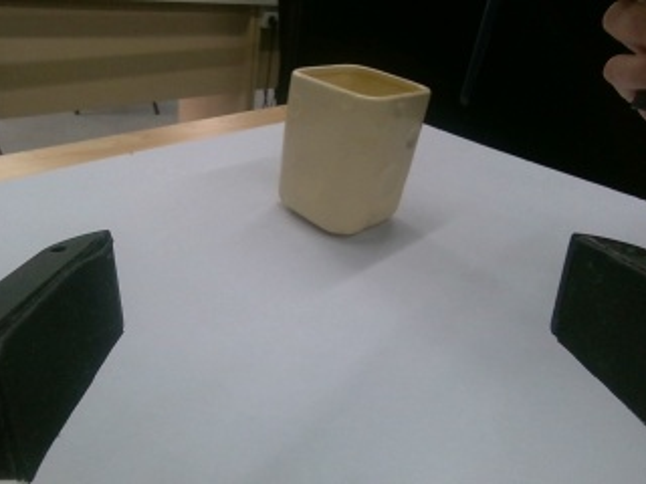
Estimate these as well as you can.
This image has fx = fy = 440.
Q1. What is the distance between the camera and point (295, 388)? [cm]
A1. 22.1

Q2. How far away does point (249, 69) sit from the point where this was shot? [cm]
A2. 187.3

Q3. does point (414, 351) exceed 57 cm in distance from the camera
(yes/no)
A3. no

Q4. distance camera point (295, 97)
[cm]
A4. 31.5

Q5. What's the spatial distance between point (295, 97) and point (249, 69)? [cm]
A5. 171.2

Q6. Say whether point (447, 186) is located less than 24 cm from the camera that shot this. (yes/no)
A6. no

